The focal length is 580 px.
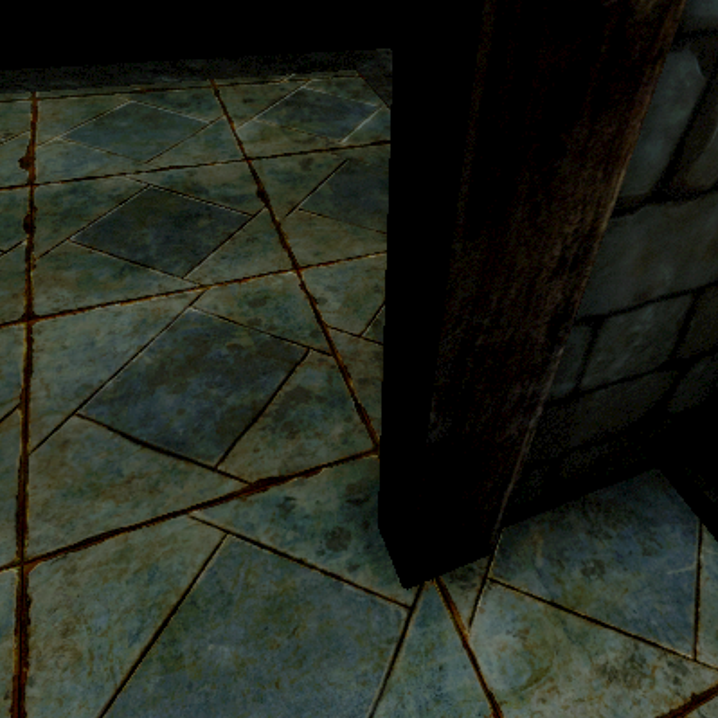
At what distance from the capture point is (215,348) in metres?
2.69

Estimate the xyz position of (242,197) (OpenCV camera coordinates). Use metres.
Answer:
(-0.67, -0.97, 3.55)

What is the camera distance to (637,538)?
6.52 feet

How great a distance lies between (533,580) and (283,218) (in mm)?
2387

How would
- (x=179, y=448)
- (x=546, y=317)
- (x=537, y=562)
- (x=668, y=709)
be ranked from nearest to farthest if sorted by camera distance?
(x=546, y=317)
(x=668, y=709)
(x=537, y=562)
(x=179, y=448)

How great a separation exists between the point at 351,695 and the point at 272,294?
6.01ft

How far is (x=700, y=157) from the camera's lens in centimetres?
105

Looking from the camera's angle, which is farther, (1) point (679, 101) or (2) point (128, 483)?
(2) point (128, 483)

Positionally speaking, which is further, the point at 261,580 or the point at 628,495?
the point at 628,495

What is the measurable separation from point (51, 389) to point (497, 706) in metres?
2.05

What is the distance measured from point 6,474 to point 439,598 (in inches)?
62.8

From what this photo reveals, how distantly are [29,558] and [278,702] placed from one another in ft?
3.11

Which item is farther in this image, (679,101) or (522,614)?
(522,614)

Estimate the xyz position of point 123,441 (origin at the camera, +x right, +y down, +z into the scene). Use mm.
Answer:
(-870, 310, 2351)

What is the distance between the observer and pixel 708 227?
4.00 feet

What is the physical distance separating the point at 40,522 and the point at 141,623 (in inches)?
21.2

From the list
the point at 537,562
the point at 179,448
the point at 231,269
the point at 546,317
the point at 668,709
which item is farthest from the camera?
the point at 231,269

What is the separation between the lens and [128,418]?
7.97 ft

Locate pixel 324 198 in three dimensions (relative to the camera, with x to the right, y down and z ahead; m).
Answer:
(-0.18, -0.98, 3.55)

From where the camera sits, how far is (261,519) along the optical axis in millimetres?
2107

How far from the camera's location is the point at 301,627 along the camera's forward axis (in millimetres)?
1849

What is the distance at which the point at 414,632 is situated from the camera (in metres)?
1.82

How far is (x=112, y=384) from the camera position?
2.55 metres
